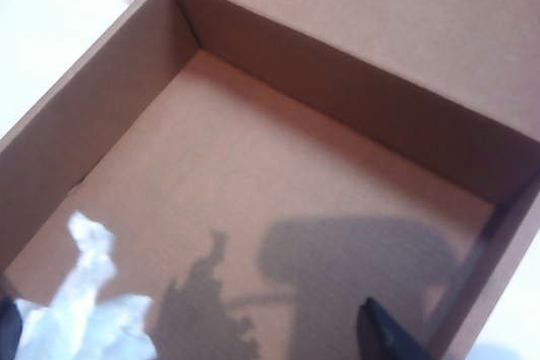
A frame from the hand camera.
what's the forward distance to the box at column 307, row 130 from the fingertips along the tool axis
Answer in centimetres.
15.5 centimetres.
left or right to line up w/ the box at column 307, row 130?
Right.
